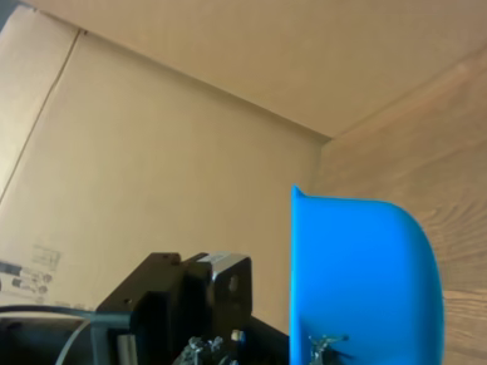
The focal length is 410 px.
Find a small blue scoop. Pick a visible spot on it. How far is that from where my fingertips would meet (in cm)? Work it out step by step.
Where the fingertips would meet: pixel (266, 363), depth ≈ 9.5 cm
Small blue scoop: pixel (364, 271), depth ≈ 11.9 cm
Forward = object depth - fingertip depth = 11.9 - 9.5 = 2.4 cm
Right of the fingertips ≈ 2.9 cm
Down from the fingertips ≈ -1.8 cm
Straight-line distance = √(forward² + right² + down²) = √(2.4² + 2.9² + (-1.8)²) = 4.2 cm
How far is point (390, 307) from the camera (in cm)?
11.5
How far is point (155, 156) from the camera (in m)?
0.917
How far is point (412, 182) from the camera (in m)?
0.688
